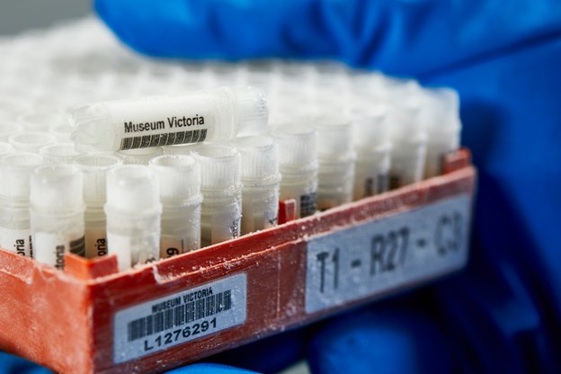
### i need the depth for the spot at pixel <439, 106>
I need it in cm. Roughly is fine. Don't use digits.
thirty-nine centimetres

### i need the depth for the white vial cap at pixel <95, 175>
I need it in cm. Roughly is fine. Don't use digits.
thirty-two centimetres

### i need the depth for the vial with white label at pixel <170, 120>
I need it in cm. Roughly is fine. Don't use digits.
thirty-three centimetres

### i need the depth for the spot at pixel <346, 278>
I need it in cm. Roughly is fine. Don't use digits.
thirty-six centimetres

### i need the depth for the spot at pixel <470, 53>
I need it in cm. Roughly is fine. Don't use digits.
forty-two centimetres

### i need the depth for the spot at pixel <476, 230>
I need it in cm. Roughly is fine. Don't use digits.
forty-two centimetres

### Work out how far the white vial cap at pixel <95, 175> is from the spot at pixel <476, 230>. I need it in cm. Roughly is fine. Don't use digits.
fifteen centimetres

### The vial with white label at pixel <170, 120> and the spot at pixel <470, 53>: distance? I need it in cm. Roughly is fine. Don't use digits.
thirteen centimetres

